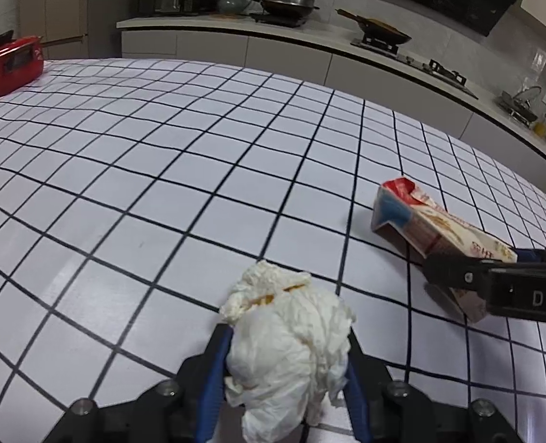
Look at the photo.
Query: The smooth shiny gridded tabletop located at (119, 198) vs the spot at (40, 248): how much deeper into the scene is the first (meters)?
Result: Roughly 0.040 m.
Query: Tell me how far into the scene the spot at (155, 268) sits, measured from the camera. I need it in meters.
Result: Roughly 0.149 m.
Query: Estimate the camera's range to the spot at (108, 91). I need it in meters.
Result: Roughly 0.318 m.
